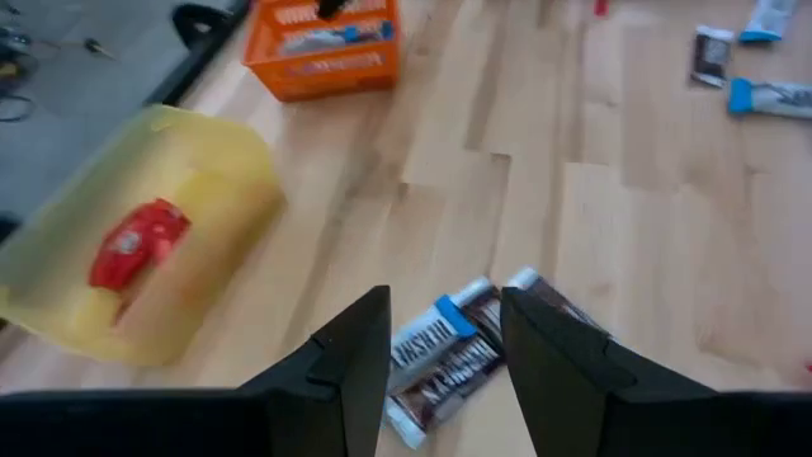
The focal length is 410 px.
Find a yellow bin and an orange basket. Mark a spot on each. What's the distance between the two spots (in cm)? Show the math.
Yellow bin: pixel (184, 158), depth ≈ 37.4 cm
Orange basket: pixel (357, 67), depth ≈ 39.0 cm
Gap in the image plane ≈ 17.9 cm
Depth gap = 39.0 - 37.4 = 1.6 cm
Distance = √(gap in the image plane² + depth gap²) = √(17.9² + 1.6²) = 18.0 cm
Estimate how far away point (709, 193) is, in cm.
30.5
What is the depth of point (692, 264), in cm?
27.8
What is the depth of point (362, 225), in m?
0.330
